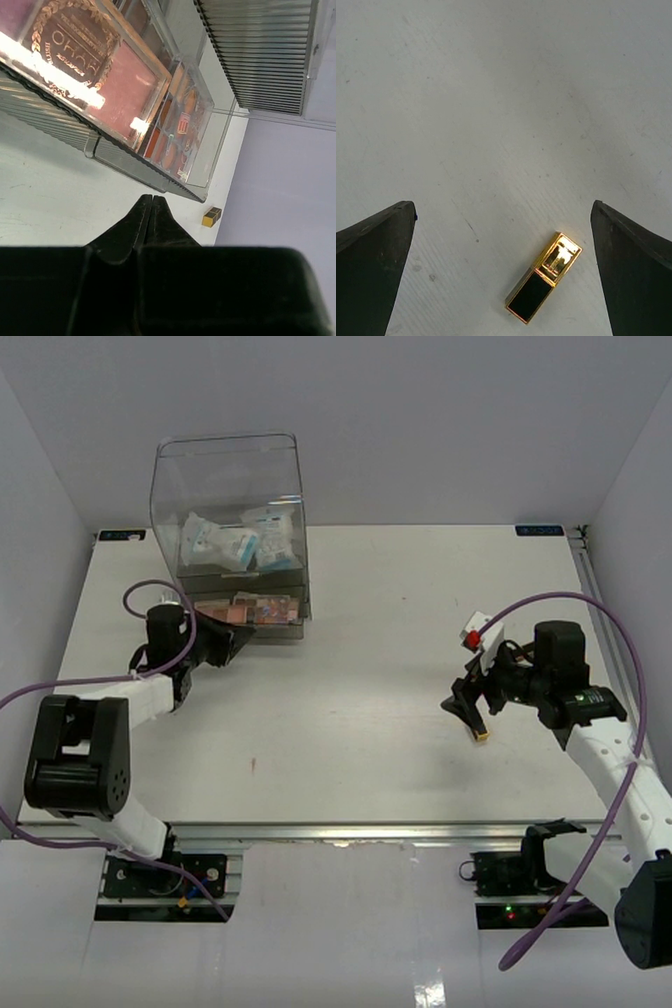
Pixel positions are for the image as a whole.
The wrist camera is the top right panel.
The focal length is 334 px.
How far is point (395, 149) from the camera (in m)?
0.293
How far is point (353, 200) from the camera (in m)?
0.284
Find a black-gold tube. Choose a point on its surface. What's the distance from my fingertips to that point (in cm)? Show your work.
Where the fingertips would meet: pixel (502, 210), depth ~ 14.9 cm
Black-gold tube: pixel (543, 276), depth ~ 26.4 cm
Ahead = object depth - fingertip depth = 26.4 - 14.9 = 11.5 cm
Right of the fingertips ~ 2.8 cm
Down from the fingertips ~ 6.5 cm
Distance = sqrt(ahead**2 + right**2 + down**2) = sqrt(11.5**2 + 2.8**2 + 6.5**2) = 13.5 cm
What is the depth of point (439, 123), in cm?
29.8
